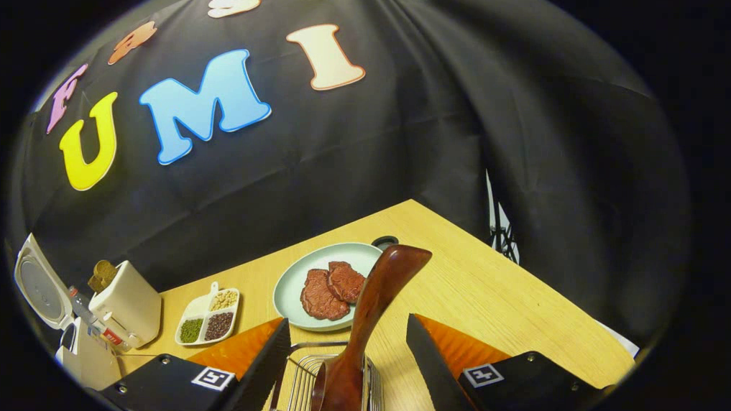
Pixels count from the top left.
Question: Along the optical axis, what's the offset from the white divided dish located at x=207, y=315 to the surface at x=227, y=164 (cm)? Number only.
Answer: 21.2

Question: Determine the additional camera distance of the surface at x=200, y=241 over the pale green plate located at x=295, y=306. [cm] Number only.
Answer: 22.3

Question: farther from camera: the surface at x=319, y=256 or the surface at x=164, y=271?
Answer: surface at x=164, y=271

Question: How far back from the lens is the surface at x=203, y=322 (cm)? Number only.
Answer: 29.3

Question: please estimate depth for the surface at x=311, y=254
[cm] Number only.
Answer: 41.0

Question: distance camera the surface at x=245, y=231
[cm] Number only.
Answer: 57.4

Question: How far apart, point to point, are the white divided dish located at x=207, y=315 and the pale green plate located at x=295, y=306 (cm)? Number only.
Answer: 19.7

